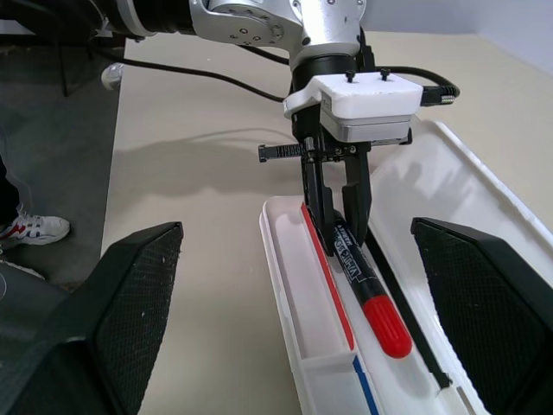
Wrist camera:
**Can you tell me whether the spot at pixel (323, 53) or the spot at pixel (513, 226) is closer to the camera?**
the spot at pixel (513, 226)

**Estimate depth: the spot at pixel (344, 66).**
236 millimetres

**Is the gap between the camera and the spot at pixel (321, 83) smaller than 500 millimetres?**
yes

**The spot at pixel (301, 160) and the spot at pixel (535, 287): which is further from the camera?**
the spot at pixel (301, 160)

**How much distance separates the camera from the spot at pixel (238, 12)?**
228 millimetres

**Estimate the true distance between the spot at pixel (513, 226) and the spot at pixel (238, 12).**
218 millimetres

